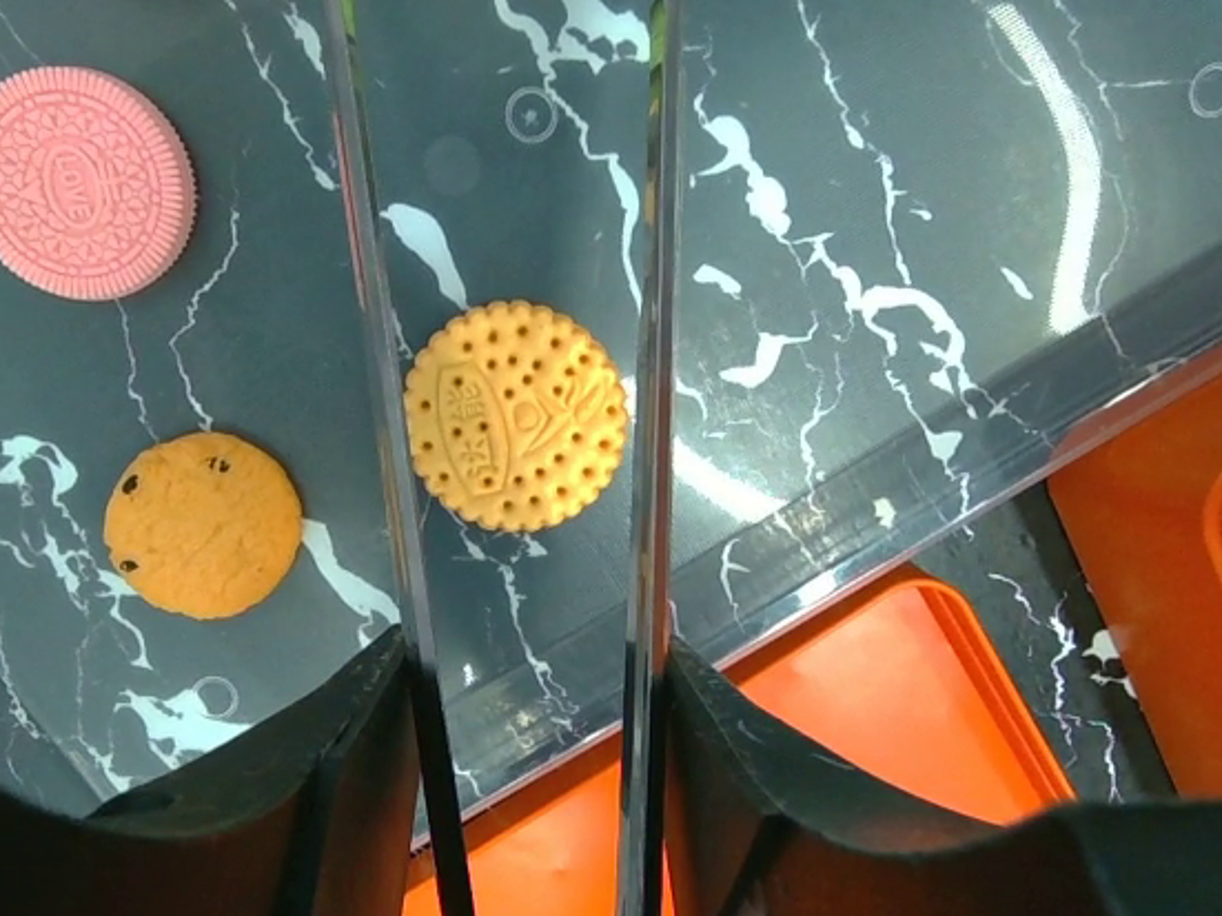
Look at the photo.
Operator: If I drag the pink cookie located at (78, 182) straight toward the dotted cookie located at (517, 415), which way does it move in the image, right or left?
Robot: Right.
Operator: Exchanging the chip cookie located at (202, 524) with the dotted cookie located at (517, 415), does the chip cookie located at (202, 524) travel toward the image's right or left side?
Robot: Right.
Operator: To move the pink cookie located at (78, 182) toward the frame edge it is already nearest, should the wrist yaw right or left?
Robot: Right.
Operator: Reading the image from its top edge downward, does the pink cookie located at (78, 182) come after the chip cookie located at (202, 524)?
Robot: No.
